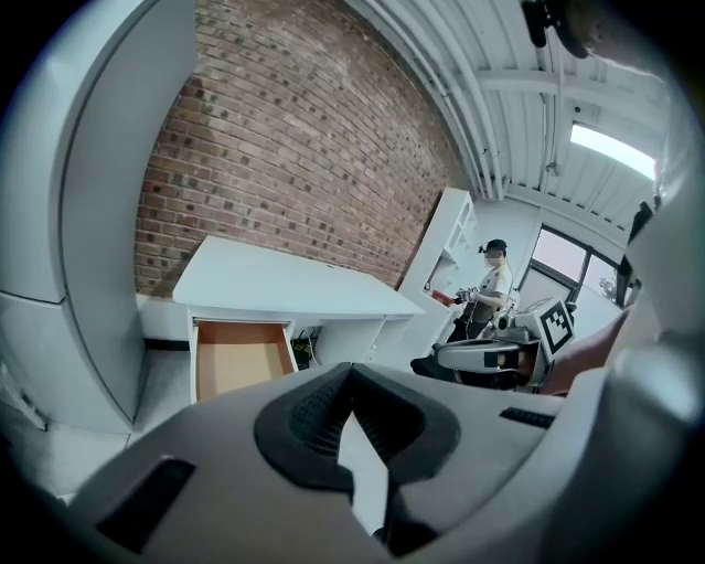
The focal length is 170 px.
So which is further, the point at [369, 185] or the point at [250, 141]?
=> My answer is the point at [369, 185].
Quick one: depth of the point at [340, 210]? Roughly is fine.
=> The depth is 107cm.
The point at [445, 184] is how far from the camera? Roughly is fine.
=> Close to 169cm.
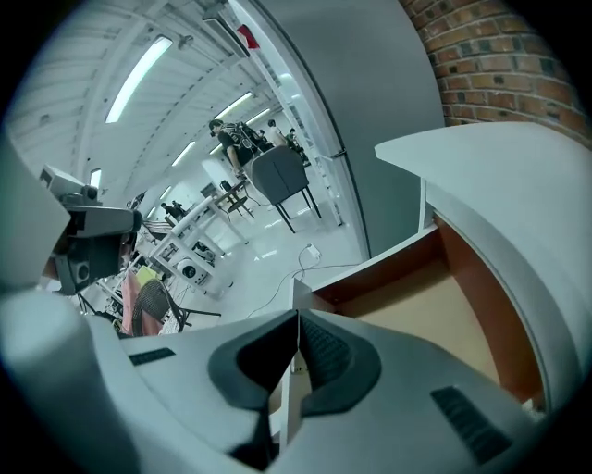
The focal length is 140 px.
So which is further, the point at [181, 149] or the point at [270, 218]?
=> My answer is the point at [181, 149].
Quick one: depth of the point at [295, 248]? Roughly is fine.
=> The depth is 133cm.
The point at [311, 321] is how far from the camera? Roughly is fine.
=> Close to 9cm.
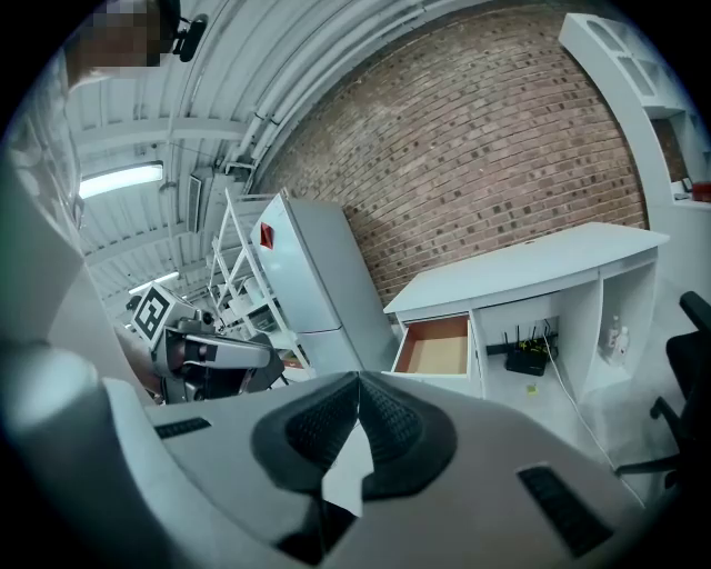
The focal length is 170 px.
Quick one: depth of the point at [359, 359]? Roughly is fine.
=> The depth is 101cm.
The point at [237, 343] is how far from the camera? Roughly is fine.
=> Close to 17cm.
